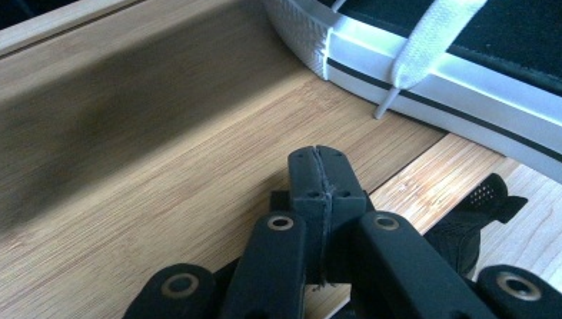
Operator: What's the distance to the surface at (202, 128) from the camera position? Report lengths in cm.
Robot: 13.5 centimeters
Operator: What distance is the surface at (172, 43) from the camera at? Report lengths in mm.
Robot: 170 millimeters
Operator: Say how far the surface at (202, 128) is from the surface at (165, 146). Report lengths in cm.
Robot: 1.7 centimeters
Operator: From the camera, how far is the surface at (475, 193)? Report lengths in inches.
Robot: 6.6 inches
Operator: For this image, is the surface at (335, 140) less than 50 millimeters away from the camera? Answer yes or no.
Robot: No
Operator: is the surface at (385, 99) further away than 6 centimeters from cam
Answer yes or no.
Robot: Yes
